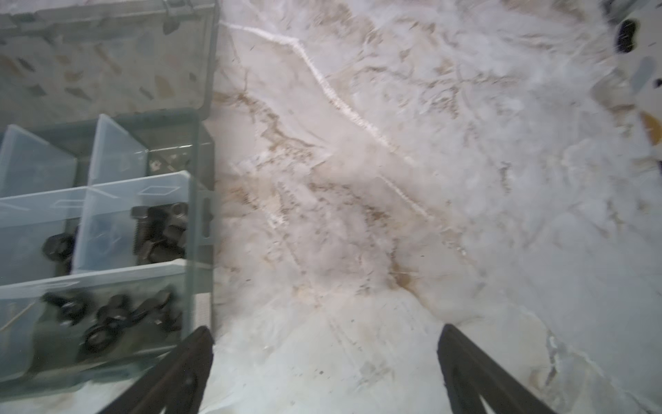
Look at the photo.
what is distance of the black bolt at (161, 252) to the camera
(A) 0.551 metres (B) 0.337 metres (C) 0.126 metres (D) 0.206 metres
(D) 0.206 metres

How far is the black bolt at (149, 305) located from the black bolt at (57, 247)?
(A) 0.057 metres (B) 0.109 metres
(B) 0.109 metres

